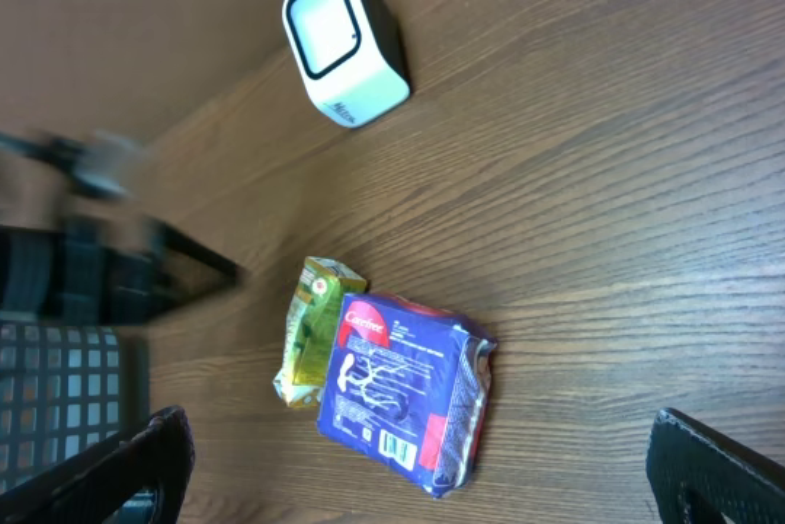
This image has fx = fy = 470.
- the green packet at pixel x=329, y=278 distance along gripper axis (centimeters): 30.9
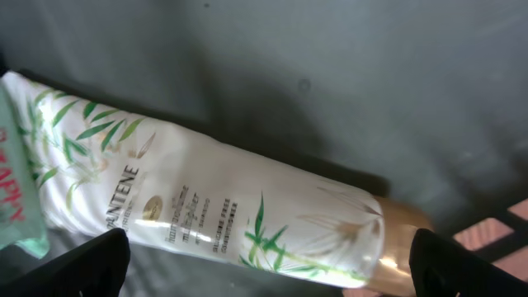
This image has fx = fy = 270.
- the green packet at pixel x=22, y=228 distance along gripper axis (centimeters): 1.9
